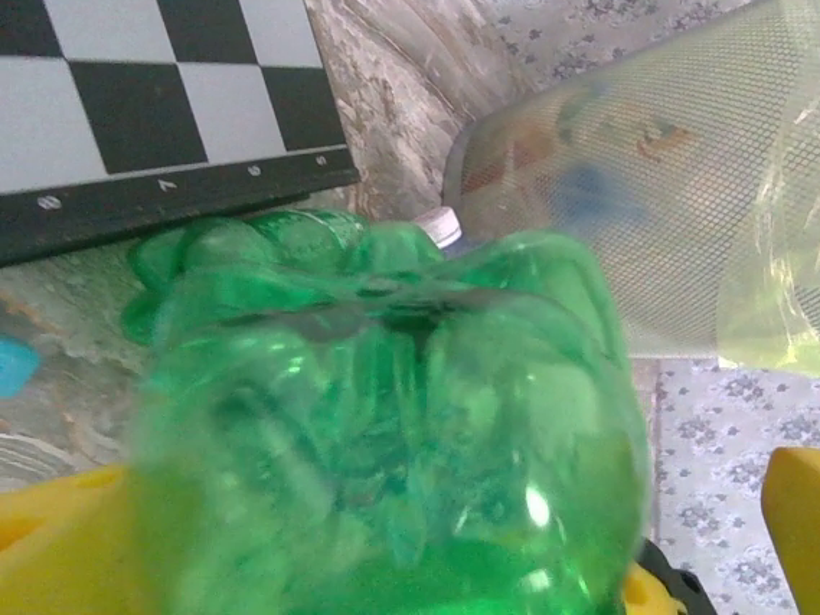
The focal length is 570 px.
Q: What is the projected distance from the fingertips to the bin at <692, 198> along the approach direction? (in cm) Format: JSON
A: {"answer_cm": 22.8}
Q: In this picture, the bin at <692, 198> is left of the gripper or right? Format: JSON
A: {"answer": "right"}
